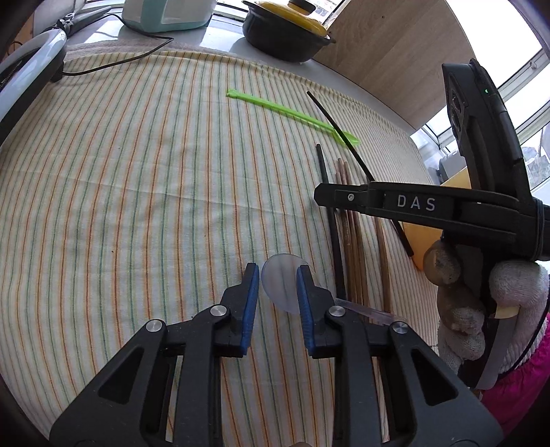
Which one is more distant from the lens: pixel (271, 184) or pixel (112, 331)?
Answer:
pixel (271, 184)
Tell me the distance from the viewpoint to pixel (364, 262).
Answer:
around 0.169 metres
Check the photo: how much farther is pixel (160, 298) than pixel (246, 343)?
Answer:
around 0.028 metres
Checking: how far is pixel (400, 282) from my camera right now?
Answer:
around 0.196 metres
